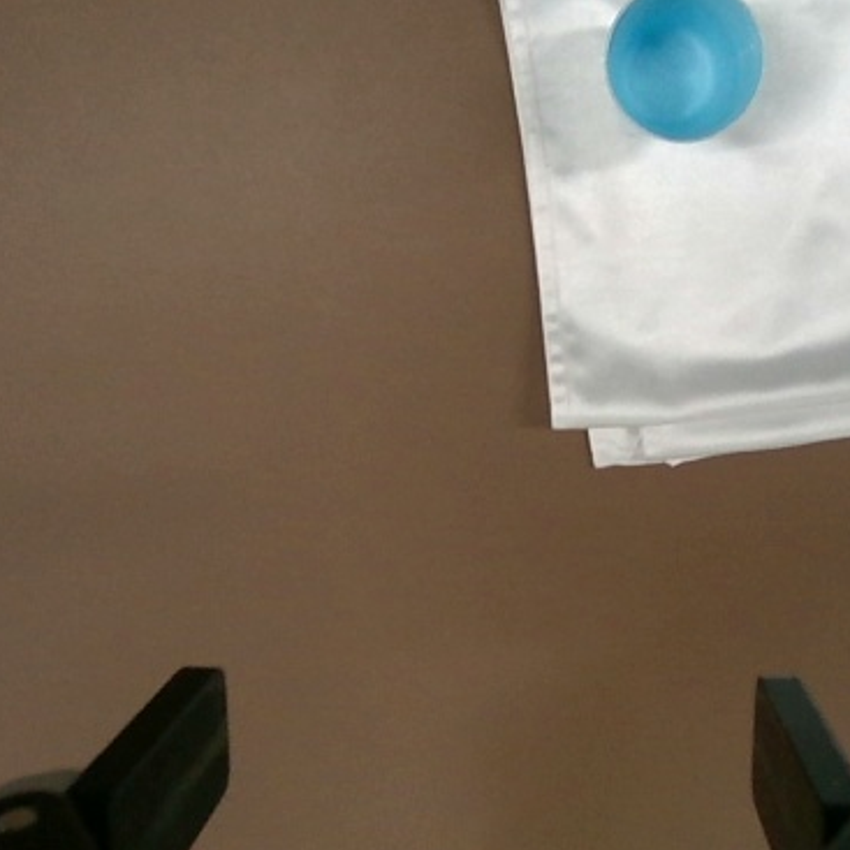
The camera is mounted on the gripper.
the blue cup at pixel (684,42) sideways distance from gripper (centimetres; use signs: + is right) ... +7.6
TCP vertical move in camera frame for the blue cup at pixel (684,42) ... up
forward gap from the gripper tips along the gripper's axis to the blue cup at pixel (684,42) (centimetres) ... 29.5
